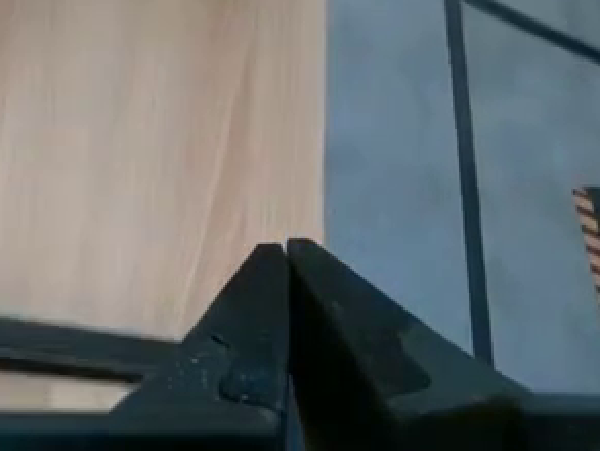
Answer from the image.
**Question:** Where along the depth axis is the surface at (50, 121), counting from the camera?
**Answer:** Somewhere near 29 centimetres.

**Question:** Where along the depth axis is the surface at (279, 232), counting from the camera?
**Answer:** Somewhere near 35 centimetres.

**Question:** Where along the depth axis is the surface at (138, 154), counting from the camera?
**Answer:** Somewhere near 31 centimetres.

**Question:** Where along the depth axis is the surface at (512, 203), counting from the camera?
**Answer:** Somewhere near 210 centimetres.

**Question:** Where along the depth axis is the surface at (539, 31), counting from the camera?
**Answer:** Somewhere near 242 centimetres.

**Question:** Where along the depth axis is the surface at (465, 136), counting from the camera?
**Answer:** Somewhere near 205 centimetres.

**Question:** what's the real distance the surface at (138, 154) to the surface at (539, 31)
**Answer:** ~238 centimetres

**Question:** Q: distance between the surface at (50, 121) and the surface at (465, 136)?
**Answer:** Estimated: 187 centimetres.

